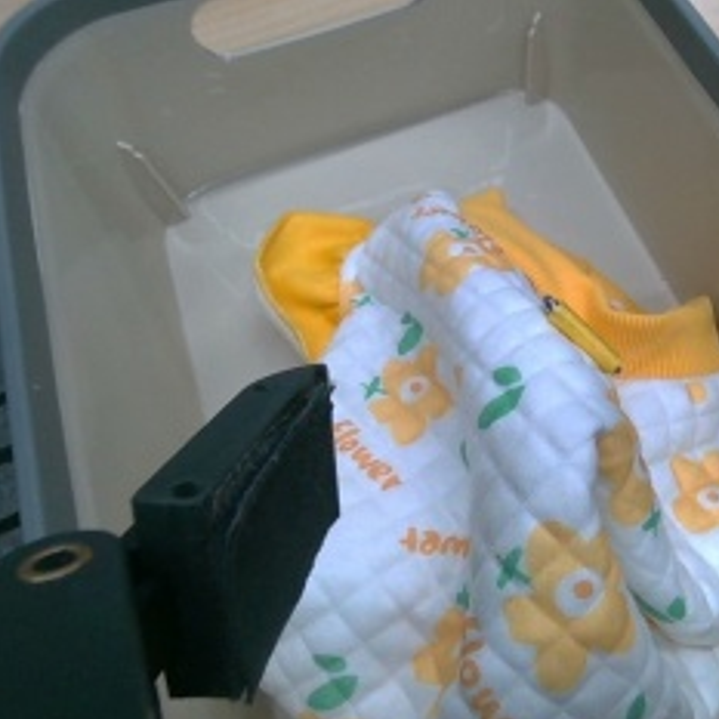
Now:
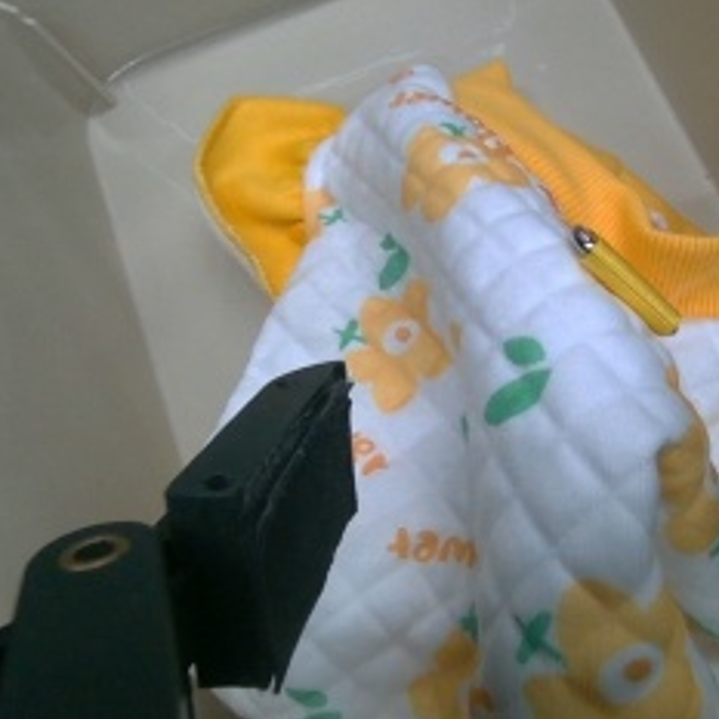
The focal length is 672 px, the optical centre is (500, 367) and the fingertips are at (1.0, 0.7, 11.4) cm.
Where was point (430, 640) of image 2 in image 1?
[431, 616]
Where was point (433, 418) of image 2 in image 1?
[438, 447]
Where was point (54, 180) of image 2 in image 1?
[141, 271]
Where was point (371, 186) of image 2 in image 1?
[395, 276]
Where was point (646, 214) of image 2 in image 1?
[607, 301]
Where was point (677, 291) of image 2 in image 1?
[630, 355]
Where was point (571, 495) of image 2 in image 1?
[536, 464]
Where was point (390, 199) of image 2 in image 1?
[410, 284]
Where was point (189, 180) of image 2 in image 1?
[248, 274]
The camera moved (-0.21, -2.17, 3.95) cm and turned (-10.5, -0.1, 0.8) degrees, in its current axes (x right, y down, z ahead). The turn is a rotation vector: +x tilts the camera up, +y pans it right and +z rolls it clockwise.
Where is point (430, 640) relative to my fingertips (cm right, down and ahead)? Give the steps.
Match in image 1: (431, 616)
Lens distortion: small
With the camera's turn undone = (431, 616) rotated by (10.5, 0.1, -0.8) degrees = (438, 484)
Parallax in y = 484 - 640 = -156 px
Pixels from centre = 484 - 367 = 117 px
Depth = (focal length × move down - pixels from centre × move ahead) / parallax = (672 × (-2.17) - 117 × 3.95) / (-156) = (-1458.24 - 462.15) / (-156) = -1920.39 / (-156) = 12.3 cm
Right of the camera = (x - centre x) × depth / focal length = (430 - 500) × 12.3 / 672 = -1.3 cm
Down from the camera = (y - centre y) × depth / focal length = (640 - 367) × 12.3 / 672 = 5.0 cm
Offset = (right, down, depth) - fingertips = (-1.3, 5.0, 12.3) - (1.0, 0.7, 11.4) = (-2.3, 4.3, 0.9) cm
Between the fingers? no
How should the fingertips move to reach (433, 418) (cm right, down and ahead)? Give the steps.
Match in image 1: (438, 447)
Lens distortion: small
With the camera's turn undone = (438, 447) rotated by (10.5, 0.1, -0.8) degrees = (440, 324)
Parallax in y = 324 - 418 = -94 px
Pixels from centre = 324 - 367 = -43 px
Depth = (focal length × move down - pixels from centre × move ahead) / parallax = (672 × (-2.17) - (-43) × 3.95) / (-94) = (-1458.24 - (-169.85)) / (-94) = -1288.39 / (-94) = 13.7 cm
Right of the camera = (x - centre x) × depth / focal length = (433 - 500) × 13.7 / 672 = -1.4 cm
Down from the camera = (y - centre y) × depth / focal length = (418 - 367) × 13.7 / 672 = 1.0 cm
Offset = (right, down, depth) - fingertips = (-1.4, 1.0, 13.7) - (1.0, 0.7, 11.4) = (-2.4, 0.3, 2.3) cm
Between the fingers? no
